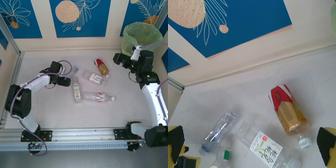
Measured along the approach axis, the fingertips are short of the amber bottle located at (289, 114) by 216 mm.
In my own camera frame, to point at the white-labelled bottle located at (267, 149) I have to go down.
With respect to the gripper tips, the lateral displacement of the white-labelled bottle located at (267, 149) is 46 mm to the right.
For the fingers to line up with the amber bottle located at (289, 114), the hand should shift 103 mm to the right.
